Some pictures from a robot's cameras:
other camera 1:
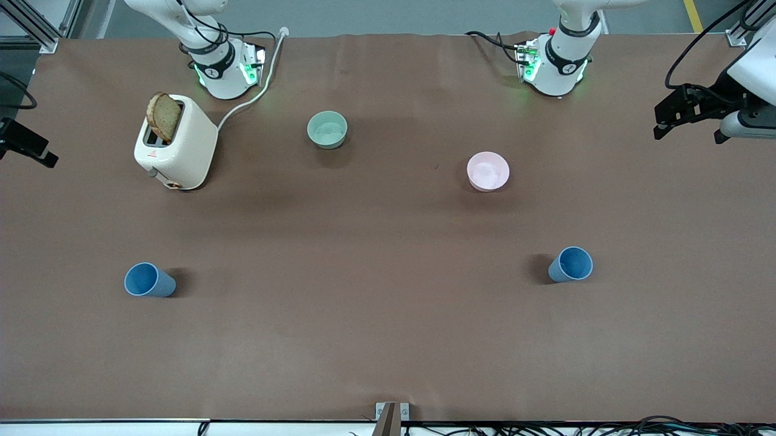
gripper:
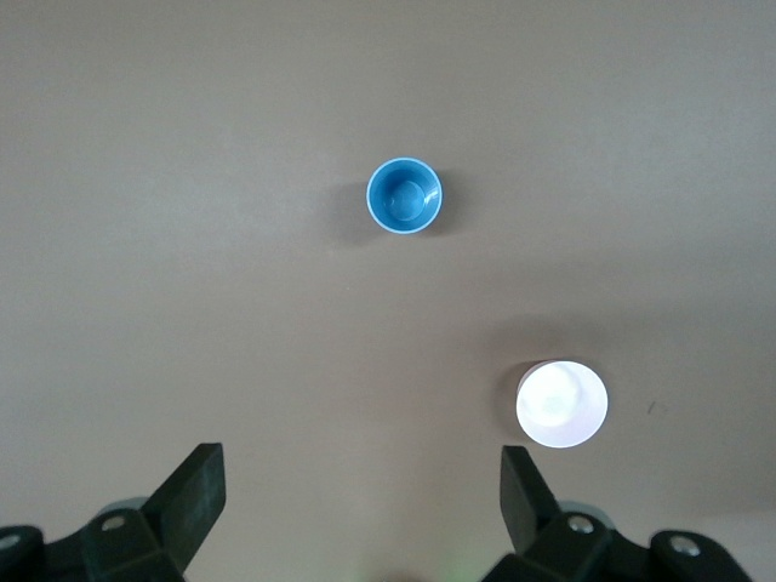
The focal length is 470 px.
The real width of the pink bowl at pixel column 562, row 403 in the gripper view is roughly 12.5 centimetres.
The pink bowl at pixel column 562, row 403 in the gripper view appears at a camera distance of 64.0 centimetres.
